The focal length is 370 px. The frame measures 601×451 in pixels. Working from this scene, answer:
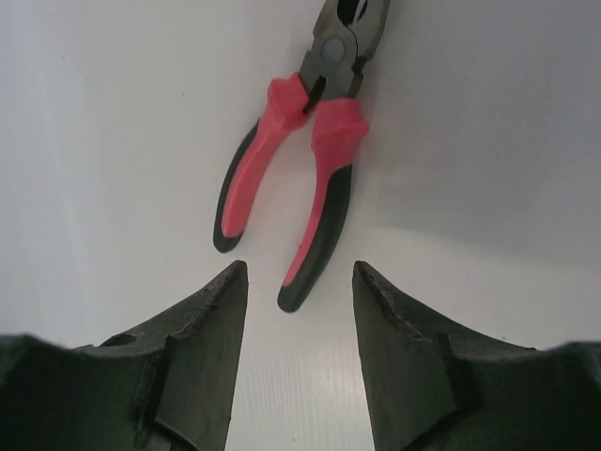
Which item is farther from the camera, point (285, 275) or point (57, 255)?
point (57, 255)

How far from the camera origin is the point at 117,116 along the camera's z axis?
248mm

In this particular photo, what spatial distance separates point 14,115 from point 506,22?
384 mm

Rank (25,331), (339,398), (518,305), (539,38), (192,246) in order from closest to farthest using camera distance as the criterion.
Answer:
(539,38) < (518,305) < (339,398) < (192,246) < (25,331)

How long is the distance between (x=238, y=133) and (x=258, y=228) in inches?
2.07

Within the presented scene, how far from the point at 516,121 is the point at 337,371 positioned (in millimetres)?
146

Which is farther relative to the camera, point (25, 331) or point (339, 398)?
point (25, 331)

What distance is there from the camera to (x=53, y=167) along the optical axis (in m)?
0.31

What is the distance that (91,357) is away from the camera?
4.1 centimetres

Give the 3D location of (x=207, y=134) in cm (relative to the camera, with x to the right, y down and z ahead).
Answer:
(-5.5, -5.2, 21.0)

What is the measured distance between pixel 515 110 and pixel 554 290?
0.225 ft

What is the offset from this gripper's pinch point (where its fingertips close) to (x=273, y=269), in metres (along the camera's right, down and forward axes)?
(-0.015, 0.008, 0.055)

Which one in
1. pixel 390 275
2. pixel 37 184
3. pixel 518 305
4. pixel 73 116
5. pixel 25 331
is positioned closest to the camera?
pixel 518 305

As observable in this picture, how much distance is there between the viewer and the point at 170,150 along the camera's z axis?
9.01 inches

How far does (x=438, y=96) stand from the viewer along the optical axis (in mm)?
143

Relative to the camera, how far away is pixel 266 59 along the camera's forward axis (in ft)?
0.59

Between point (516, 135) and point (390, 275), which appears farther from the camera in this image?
point (390, 275)

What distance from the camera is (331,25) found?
0.14 meters

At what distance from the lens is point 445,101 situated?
142 millimetres

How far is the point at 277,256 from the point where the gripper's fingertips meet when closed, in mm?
53

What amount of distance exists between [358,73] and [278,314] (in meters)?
0.13

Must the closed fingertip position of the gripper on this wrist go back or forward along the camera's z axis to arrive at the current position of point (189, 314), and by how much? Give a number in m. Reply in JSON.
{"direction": "back", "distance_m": 0.059}

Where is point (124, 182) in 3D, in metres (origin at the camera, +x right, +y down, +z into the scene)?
(-0.127, -0.030, 0.260)

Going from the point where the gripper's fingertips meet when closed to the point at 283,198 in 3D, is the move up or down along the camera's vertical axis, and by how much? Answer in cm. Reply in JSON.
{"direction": "up", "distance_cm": 3.1}

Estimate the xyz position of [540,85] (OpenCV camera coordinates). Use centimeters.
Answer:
(8.2, -4.8, 12.6)

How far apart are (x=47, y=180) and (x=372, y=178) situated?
297 millimetres

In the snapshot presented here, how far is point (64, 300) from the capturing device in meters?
0.35
